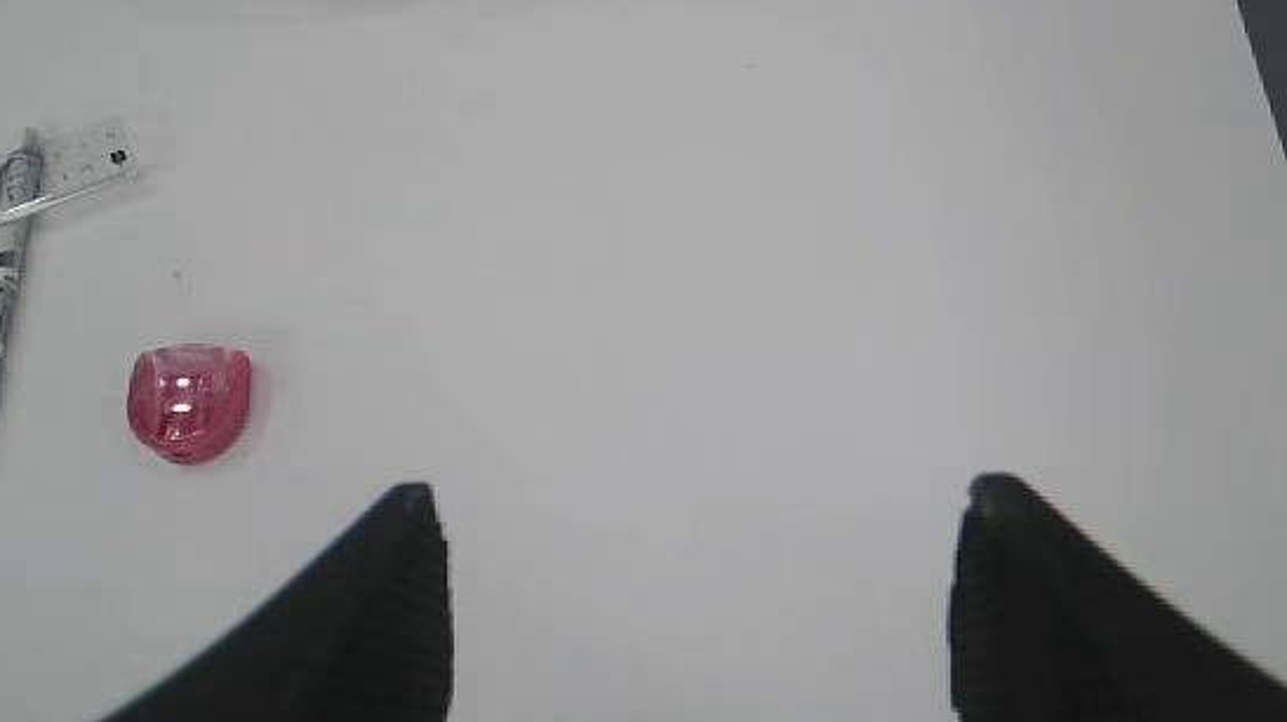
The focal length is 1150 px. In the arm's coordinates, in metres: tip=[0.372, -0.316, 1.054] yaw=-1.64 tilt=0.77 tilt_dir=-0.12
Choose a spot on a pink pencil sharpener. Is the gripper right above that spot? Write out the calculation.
Pink pencil sharpener: at (189, 403)
Spot straight below the gripper: (642, 629)
Error right in the image ≈ -0.155 m
Error up in the image ≈ 0.075 m
Image right, in the arm's axes = (cos(yaw), sin(yaw)) = (cos(-1.64), sin(-1.64)) = (-0.069, -0.998)
Image up, in the arm's axes = (-sin(yaw), cos(yaw)) = (0.998, -0.069)
Move = error right × image right + error up × image up = -0.155 × (-0.069, -0.998) + 0.075 × (0.998, -0.069) = (0.086, 0.150) m
New position = tip + move = (0.372, -0.316) + (0.086, 0.150) = (0.458, -0.166) m
Length of the move = √(0.086² + 0.150²) = 0.173 m
Lined up (within 0.02 m)? 0.173 ≥ 0.02, so no
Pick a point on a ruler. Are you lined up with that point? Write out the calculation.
Ruler: at (57, 172)
Spot straight below the gripper: (642, 629)
Error right in the image ≈ -0.223 m
Error up in the image ≈ 0.172 m
Image right, in the arm's axes = (cos(yaw), sin(yaw)) = (cos(-1.64), sin(-1.64)) = (-0.069, -0.998)
Image up, in the arm's axes = (-sin(yaw), cos(yaw)) = (0.998, -0.069)
Move = error right × image right + error up × image up = -0.223 × (-0.069, -0.998) + 0.172 × (0.998, -0.069) = (0.187, 0.211) m
New position = tip + move = (0.372, -0.316) + (0.187, 0.211) = (0.559, -0.105) m
Length of the move = √(0.187² + 0.211²) = 0.282 m
Lined up (within 0.02 m)? 0.282 ≥ 0.02, so no
